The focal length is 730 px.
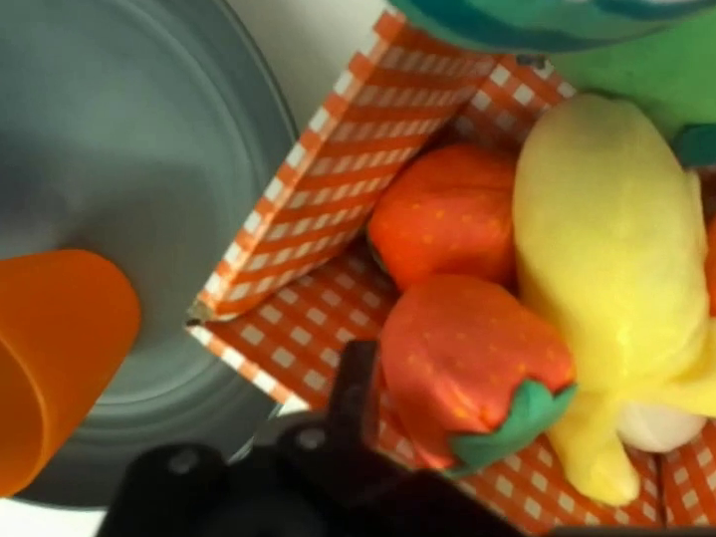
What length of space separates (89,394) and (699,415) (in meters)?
0.206

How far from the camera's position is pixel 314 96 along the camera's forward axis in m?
0.271

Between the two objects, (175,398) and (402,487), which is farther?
(175,398)

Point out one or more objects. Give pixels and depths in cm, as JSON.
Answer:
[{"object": "yellow banana", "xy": [608, 240], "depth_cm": 17.6}, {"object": "strawberry", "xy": [469, 350], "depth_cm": 18.3}]

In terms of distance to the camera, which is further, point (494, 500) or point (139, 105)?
point (139, 105)

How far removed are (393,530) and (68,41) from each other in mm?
257

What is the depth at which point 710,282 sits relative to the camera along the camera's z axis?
7.62 inches

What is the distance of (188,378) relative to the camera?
0.323 meters

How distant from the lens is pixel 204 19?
254mm

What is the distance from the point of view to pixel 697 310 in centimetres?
18.2

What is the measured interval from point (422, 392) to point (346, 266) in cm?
6.8

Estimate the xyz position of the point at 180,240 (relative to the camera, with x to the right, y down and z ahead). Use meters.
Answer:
(-0.071, -0.011, 0.305)

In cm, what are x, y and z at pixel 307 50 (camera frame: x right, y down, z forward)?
(-1.8, -7.9, 26.6)

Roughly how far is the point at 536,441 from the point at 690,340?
0.067 m

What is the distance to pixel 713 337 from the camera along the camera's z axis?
0.185 metres

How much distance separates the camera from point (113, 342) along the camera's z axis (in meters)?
0.293

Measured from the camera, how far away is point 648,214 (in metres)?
0.175

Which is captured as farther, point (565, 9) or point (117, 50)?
point (117, 50)
